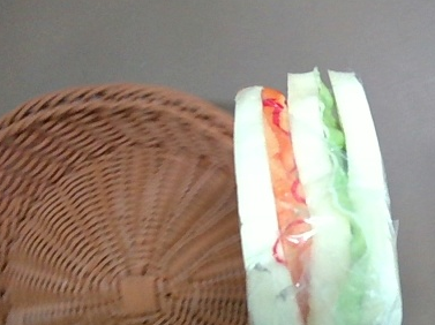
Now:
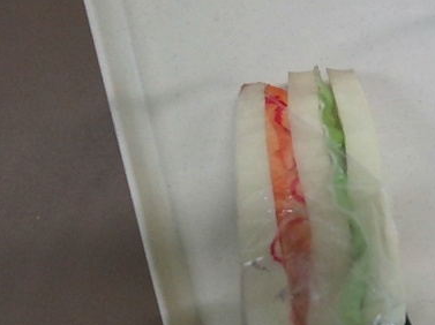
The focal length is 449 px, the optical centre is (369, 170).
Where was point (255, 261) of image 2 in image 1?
moved
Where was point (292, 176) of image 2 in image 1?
moved
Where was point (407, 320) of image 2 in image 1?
on the gripper
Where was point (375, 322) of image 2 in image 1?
moved
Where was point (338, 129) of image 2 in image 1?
moved
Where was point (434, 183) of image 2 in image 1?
out of view
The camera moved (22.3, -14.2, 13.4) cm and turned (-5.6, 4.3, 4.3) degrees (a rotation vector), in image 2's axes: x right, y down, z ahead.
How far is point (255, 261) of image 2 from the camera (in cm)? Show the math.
Match in image 1: it moved, so can't triangulate
Estimated depth ≈ 13.2 cm
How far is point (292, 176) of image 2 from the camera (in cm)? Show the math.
Match in image 1: it moved, so can't triangulate
Estimated depth ≈ 14.5 cm
